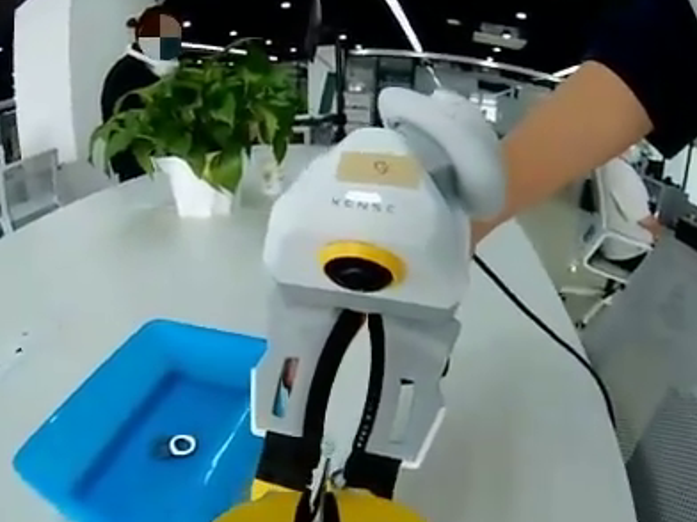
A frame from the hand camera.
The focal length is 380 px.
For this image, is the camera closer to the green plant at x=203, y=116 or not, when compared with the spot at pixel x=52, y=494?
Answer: no
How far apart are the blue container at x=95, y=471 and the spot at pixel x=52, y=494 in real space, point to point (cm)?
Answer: approx 6.6 centimetres
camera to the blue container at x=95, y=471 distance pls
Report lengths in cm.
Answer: Close to 17.8 centimetres.
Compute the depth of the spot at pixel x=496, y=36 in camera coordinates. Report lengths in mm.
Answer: Somewhere near 4533 millimetres.
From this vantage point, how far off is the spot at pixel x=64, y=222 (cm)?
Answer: Roughly 71.3 centimetres from the viewpoint.
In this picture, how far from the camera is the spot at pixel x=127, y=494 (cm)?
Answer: Approximately 17.0 centimetres.
